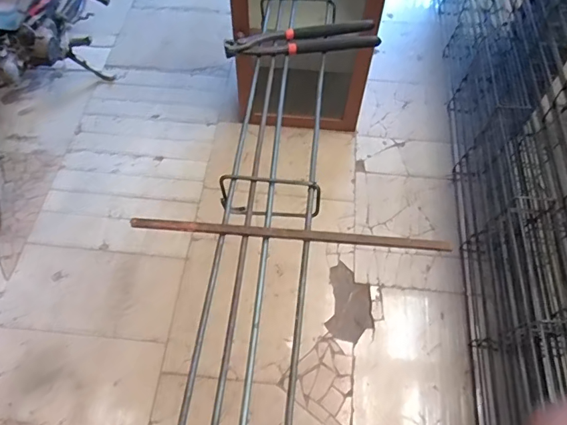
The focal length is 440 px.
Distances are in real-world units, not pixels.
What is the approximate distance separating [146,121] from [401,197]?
3.936 feet

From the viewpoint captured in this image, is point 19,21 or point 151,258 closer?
point 151,258

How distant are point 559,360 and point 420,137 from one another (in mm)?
1112

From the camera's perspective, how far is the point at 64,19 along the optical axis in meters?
1.994

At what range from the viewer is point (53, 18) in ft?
6.314

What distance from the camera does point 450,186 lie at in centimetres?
178.2

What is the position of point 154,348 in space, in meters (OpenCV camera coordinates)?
(-0.419, 0.443, 1.431)

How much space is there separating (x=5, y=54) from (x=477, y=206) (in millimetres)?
1854

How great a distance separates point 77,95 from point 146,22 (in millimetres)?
636

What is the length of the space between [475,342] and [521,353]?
267 mm

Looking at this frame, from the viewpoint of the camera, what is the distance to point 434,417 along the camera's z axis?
1365 millimetres

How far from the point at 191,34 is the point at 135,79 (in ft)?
1.522

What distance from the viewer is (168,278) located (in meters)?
1.501

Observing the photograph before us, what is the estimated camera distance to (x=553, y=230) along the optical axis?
1.337m

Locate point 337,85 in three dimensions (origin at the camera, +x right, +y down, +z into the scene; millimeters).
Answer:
(220, -517, 1794)

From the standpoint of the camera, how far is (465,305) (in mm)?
1531

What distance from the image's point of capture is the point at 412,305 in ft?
5.038

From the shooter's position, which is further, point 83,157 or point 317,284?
point 83,157

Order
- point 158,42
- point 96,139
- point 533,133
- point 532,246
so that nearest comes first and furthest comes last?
point 532,246
point 533,133
point 96,139
point 158,42

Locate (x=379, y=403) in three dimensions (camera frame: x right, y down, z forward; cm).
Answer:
(30.0, 59.6, 137.2)

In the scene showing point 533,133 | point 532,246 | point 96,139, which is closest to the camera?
point 532,246

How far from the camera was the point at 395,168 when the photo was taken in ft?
6.131
